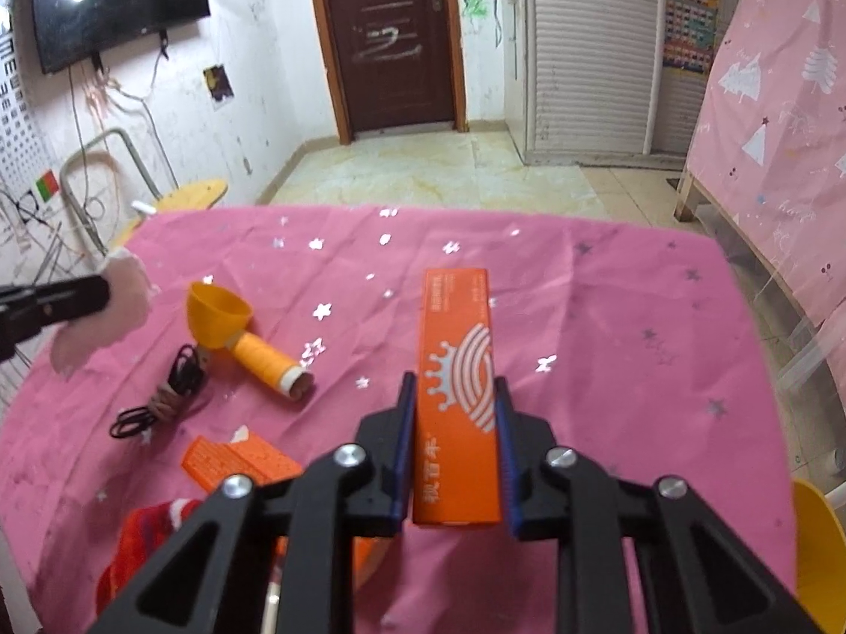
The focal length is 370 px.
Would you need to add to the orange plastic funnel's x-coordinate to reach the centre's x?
yes

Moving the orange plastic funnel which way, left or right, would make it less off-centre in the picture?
right

